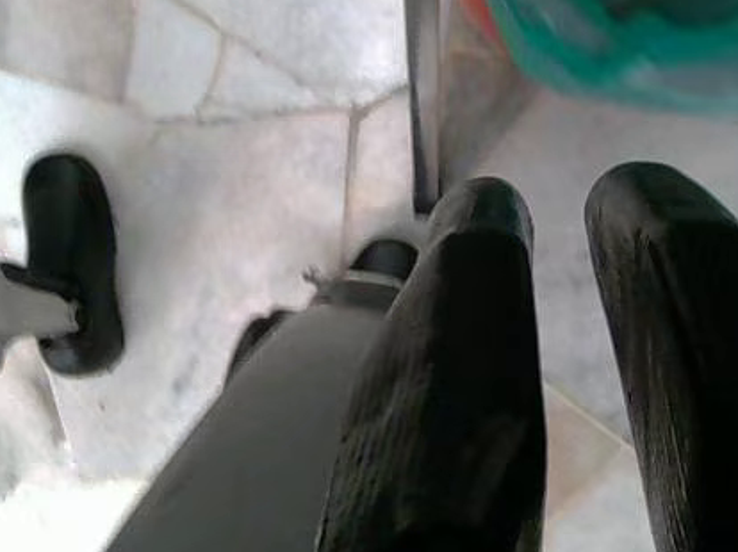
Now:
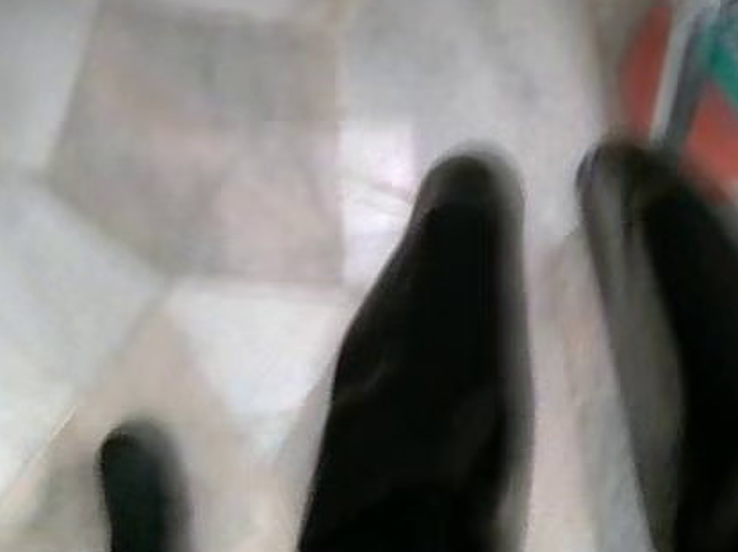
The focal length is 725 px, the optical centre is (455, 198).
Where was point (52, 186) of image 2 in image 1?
out of view
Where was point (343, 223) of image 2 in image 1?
[135, 36]
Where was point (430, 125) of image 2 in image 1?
out of view
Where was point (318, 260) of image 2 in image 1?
[102, 71]
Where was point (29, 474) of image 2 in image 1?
out of view
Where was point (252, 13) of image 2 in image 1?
out of view
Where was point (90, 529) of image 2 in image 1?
out of view
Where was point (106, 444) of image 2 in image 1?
out of view
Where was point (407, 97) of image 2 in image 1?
out of view
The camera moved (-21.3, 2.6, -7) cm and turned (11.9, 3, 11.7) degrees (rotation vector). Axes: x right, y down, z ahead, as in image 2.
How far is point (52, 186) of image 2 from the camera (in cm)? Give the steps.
In image 1: out of view, so can't triangulate
Depth by eye ≈ 68.1 cm
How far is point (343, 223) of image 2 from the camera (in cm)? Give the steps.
In image 1: (135, 36)
Lens distortion: small
Corrected for the turn = (135, 36) rotated by (-11.9, -3, -11.7) degrees = (83, 258)
Parallax in x = 83 − 343 = -260 px
Pixels from centre = 83 − 455 = -372 px
Depth = (focal length × move right − pixels from centre × move ahead) ÷ parallax = (725 × (-21.3) − (-372) × (-7)) ÷ (-260) = (-15442.5 − 2604) ÷ (-260) = -18046.5 ÷ (-260) = 69.4 cm
